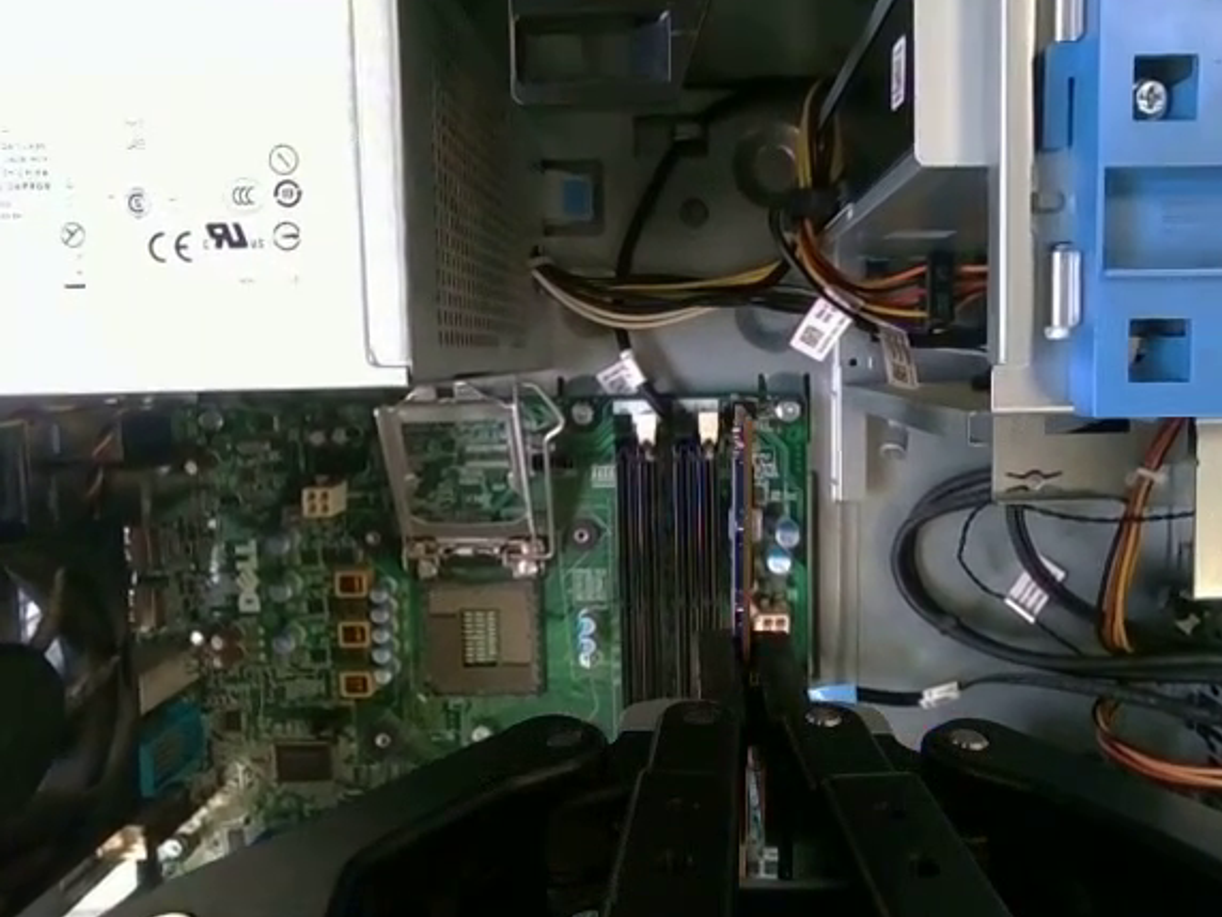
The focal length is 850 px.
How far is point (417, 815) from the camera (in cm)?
9.1
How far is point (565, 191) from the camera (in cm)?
30.1
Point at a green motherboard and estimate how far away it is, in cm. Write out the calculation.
Location: (400, 578)
Edge pixels: (193, 635), (808, 556)
Size in pixels = sqrt((808 - 193)^2 + (635 - 556)^2) = 620 px
Real size: about 22.5 cm
Distance from the camera = focal length * real size / size in pixels = 850 * 22.5 / 620 = 30.8 cm
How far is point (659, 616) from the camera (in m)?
0.299
